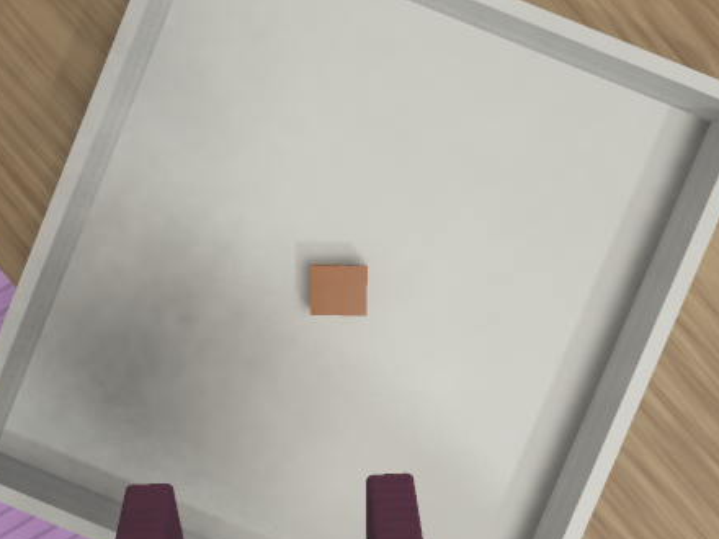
Input: Measure the gap from the fingertips to the tray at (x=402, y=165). A rough figure will do.
Output: 219 millimeters.
Input: Measure the gap from the fingertips to the block. A rough figure will do.
Output: 188 millimeters.
Input: Measure the gap from the fingertips to the spot at (x=705, y=422). A rough figure will do.
Output: 265 millimeters.
Input: Measure the gap from the fingertips to the spot at (x=36, y=265). A rough figure will do.
Output: 205 millimeters.
